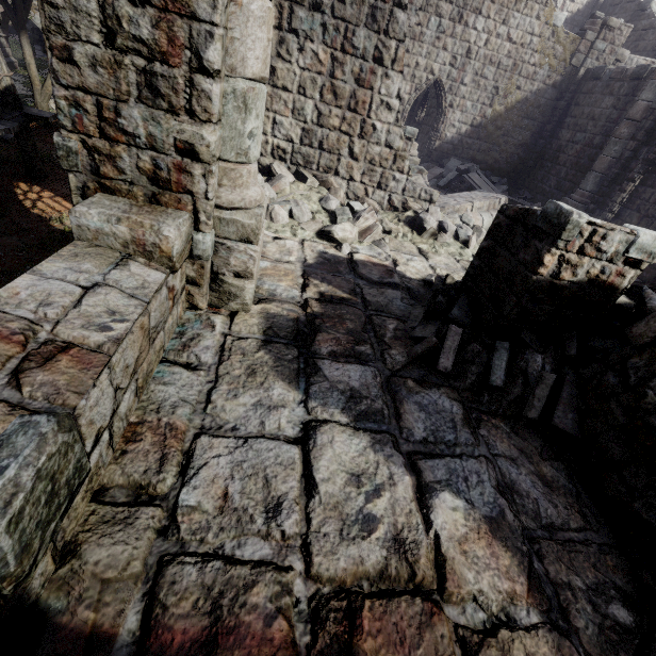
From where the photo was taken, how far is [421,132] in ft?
72.8

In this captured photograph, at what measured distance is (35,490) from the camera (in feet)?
5.03

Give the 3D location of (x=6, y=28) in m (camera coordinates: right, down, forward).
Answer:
(-21.27, -19.85, 22.42)

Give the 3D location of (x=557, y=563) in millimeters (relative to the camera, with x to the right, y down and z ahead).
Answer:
(1818, 1869, 2714)

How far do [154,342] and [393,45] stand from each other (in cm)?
782

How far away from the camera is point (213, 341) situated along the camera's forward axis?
377 cm

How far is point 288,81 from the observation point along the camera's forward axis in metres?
7.39

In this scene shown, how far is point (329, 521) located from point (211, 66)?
145 inches

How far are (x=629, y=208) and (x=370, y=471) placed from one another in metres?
16.0

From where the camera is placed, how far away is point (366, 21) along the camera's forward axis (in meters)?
6.88

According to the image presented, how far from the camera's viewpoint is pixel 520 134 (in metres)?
17.3

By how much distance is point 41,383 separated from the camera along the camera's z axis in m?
1.86

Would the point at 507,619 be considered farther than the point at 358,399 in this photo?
No

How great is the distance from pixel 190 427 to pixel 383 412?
6.13 feet

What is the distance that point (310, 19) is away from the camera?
6.82 meters

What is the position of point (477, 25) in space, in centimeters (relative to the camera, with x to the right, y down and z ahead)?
(643, -1303, 1470)

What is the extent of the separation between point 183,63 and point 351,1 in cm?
607

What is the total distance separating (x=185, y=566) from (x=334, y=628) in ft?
3.20

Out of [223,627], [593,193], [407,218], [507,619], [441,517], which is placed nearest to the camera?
[223,627]

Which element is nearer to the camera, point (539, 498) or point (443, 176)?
point (539, 498)

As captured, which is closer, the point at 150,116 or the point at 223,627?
the point at 223,627

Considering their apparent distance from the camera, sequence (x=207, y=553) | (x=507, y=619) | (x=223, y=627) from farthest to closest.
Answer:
(x=507, y=619) → (x=207, y=553) → (x=223, y=627)

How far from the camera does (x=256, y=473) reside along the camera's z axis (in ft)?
8.77
